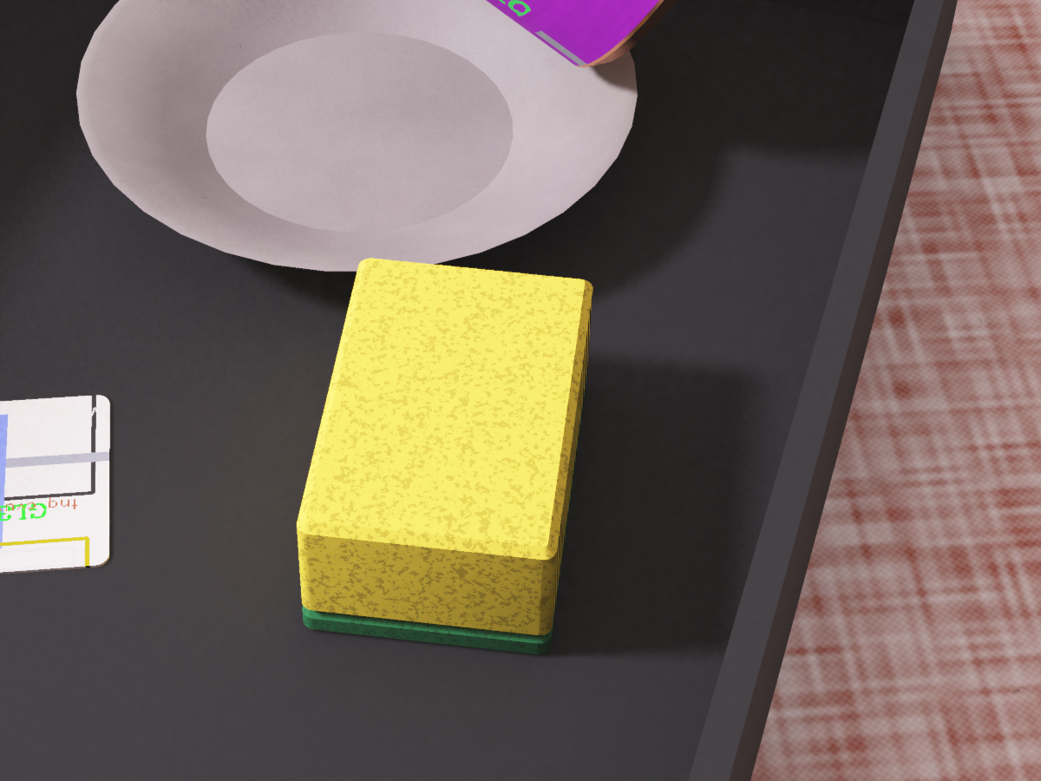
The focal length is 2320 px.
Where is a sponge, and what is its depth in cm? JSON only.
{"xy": [447, 457], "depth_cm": 51.4}
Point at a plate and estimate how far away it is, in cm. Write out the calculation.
Position in the image: (346, 125)
Edge pixels: (84, 135), (626, 135)
Size in pixels = 626 - 84 = 542 px
Physical size: about 14.2 cm
Depth = focal length * physical size / size in pixels = 2320 * 14.2 / 542 = 60.8 cm
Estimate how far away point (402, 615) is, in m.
0.52
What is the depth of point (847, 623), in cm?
53.5
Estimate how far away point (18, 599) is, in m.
0.53
